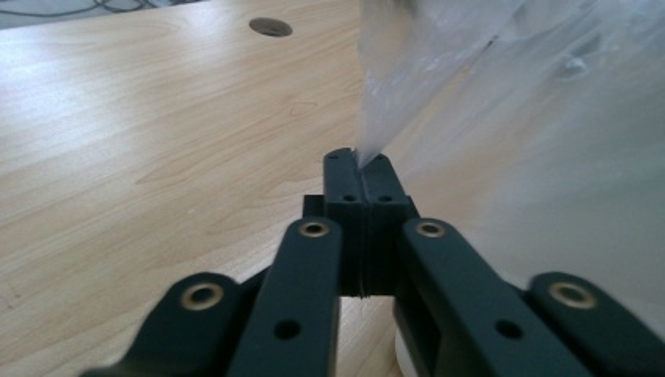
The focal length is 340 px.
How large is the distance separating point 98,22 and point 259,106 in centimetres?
18.2

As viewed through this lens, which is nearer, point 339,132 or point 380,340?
point 380,340

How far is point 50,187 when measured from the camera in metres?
0.184

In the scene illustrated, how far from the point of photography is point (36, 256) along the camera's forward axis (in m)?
0.157

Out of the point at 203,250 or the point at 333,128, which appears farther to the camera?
the point at 333,128

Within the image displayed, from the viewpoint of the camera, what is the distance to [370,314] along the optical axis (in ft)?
0.565

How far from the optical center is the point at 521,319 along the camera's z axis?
0.171 ft

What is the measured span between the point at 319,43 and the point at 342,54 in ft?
0.101

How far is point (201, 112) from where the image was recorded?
0.254 m

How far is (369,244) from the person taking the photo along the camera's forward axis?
3.45 inches

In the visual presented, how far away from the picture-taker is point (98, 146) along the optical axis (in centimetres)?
21.0

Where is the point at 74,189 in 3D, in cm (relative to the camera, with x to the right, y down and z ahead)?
(-14.1, 0.1, 18.6)

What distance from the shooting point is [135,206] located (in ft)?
0.613

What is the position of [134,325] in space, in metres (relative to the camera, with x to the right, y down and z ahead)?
(-0.085, 0.060, 0.146)

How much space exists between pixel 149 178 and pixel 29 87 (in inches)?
4.88

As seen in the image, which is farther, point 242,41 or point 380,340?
point 242,41

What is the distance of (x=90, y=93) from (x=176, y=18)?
15.1 centimetres

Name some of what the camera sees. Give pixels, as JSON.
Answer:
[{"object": "plastic bag", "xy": [508, 118]}]
